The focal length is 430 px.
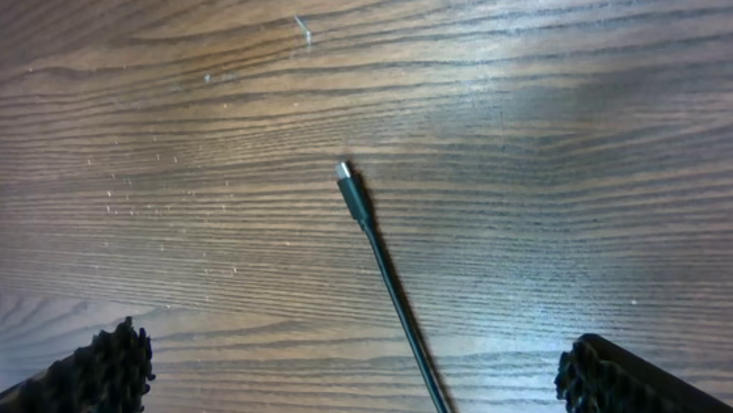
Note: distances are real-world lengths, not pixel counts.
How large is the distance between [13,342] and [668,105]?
49.2 centimetres

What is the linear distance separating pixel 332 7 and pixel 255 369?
210 millimetres

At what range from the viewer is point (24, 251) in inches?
12.58

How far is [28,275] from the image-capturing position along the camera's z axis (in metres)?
0.33

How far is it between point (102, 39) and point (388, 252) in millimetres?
192

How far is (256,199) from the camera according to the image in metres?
0.22

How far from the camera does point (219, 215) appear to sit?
23.5cm

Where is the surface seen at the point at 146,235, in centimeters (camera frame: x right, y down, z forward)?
(-13.6, 1.8, 26.3)

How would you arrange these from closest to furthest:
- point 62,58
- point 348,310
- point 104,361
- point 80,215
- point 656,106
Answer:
point 104,361, point 656,106, point 348,310, point 62,58, point 80,215

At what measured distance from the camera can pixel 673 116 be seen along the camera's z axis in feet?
0.47

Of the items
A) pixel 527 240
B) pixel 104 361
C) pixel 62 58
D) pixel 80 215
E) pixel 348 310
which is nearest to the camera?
pixel 104 361

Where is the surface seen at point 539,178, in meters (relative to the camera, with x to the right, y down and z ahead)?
(0.068, -0.011, 0.167)

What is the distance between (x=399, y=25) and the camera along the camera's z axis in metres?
0.17

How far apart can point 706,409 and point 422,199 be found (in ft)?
0.43

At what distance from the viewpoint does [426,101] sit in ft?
0.57

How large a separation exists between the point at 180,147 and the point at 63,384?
181 mm

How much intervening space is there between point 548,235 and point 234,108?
0.16 meters

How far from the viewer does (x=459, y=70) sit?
166mm

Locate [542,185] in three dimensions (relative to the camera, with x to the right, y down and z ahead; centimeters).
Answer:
(6.9, -0.8, 16.7)

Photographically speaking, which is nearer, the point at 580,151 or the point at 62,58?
the point at 580,151

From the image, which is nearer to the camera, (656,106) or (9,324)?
(656,106)

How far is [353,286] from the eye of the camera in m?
0.22
